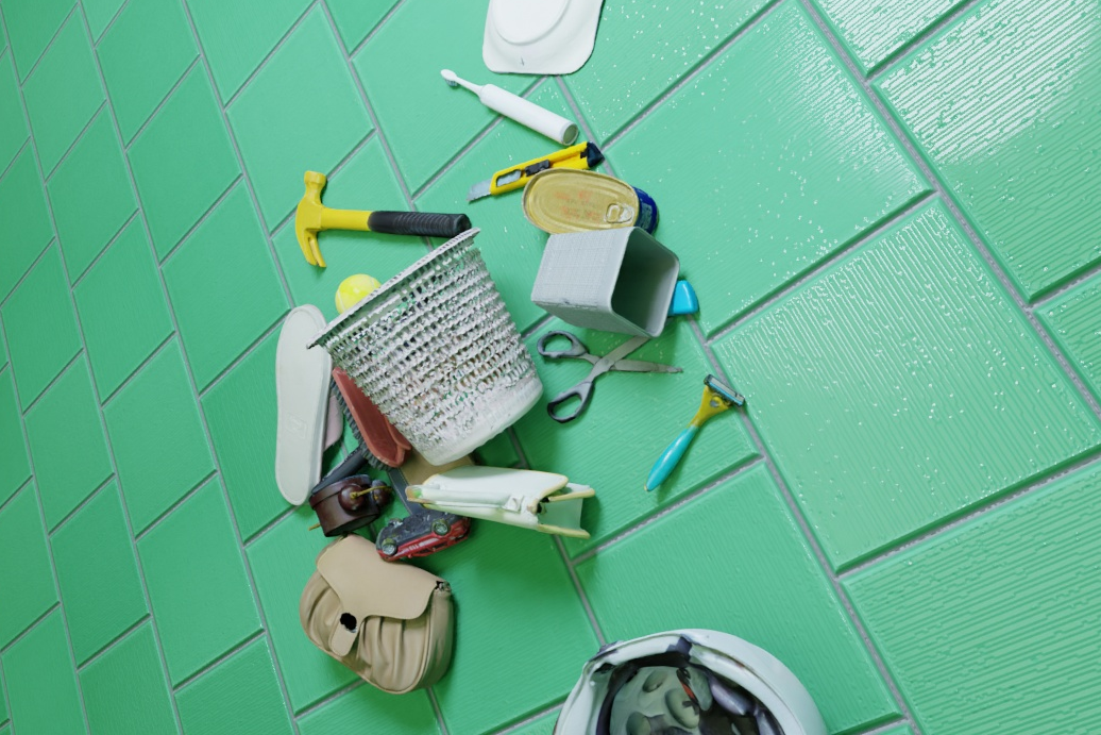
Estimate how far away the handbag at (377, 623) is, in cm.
116.4
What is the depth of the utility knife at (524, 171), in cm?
112.0
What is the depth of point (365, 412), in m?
1.141
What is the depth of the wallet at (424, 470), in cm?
117.0
